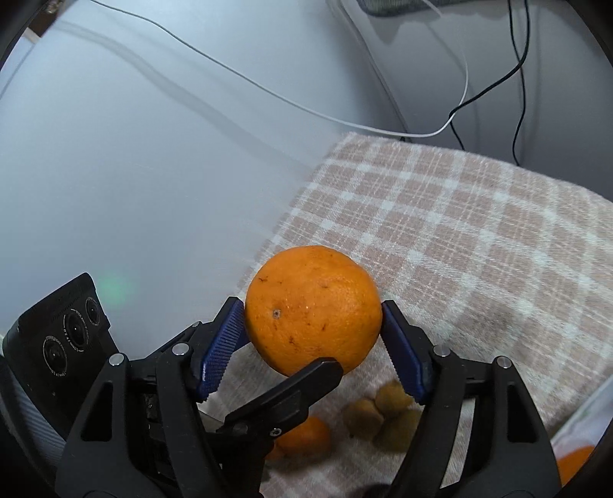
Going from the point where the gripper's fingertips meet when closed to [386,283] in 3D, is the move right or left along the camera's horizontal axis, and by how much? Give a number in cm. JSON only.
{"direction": "right", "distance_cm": 5.9}

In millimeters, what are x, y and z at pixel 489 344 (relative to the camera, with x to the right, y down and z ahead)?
(117, 67, 108)

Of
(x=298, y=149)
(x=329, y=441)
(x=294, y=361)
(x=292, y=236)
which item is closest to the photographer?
(x=294, y=361)

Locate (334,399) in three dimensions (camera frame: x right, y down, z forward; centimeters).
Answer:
(2.0, 11.9, 14.9)

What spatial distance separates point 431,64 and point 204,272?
1.353 feet

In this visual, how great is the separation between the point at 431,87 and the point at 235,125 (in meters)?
0.296

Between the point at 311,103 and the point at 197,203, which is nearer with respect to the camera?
the point at 197,203

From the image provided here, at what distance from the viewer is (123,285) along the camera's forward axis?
0.190 metres

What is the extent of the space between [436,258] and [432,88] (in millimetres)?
289

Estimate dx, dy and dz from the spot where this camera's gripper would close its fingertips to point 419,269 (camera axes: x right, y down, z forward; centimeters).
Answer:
(8.3, -1.5, 3.4)

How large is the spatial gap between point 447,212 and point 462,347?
0.348 feet

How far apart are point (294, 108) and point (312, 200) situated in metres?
0.116

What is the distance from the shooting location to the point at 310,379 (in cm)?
7.9

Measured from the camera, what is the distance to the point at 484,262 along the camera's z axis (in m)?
0.134

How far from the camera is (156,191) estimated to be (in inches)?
7.43

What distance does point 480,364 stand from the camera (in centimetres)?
6.3

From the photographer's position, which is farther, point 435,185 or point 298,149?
point 298,149

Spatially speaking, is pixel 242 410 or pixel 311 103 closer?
pixel 242 410

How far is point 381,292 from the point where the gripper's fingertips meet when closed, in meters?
0.071

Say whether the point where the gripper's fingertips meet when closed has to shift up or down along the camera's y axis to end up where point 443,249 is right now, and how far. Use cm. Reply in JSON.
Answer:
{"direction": "up", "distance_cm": 3.1}

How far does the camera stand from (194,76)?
168 millimetres

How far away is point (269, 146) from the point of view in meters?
0.251

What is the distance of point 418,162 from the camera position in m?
0.205

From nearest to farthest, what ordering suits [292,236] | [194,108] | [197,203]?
[194,108], [197,203], [292,236]

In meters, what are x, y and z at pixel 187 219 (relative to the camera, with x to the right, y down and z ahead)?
(-0.124, -0.023, 0.219)

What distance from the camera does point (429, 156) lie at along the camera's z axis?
0.200 m

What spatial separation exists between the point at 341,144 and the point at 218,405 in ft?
1.132
